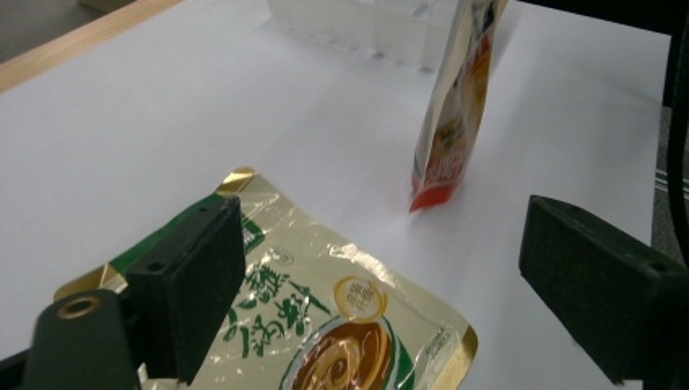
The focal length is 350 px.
The spot at (307, 56) is how far from the camera?
13.5 inches
How far apart are the spot at (143, 44) and the spot at (186, 192) in real space, point to point?
8.1 inches
Can you tell how far the spot at (95, 249) is from the camera?
8.4 inches
need distance the spot at (462, 366) to the gold-and-green pouch at (342, 317)
2.6 inches
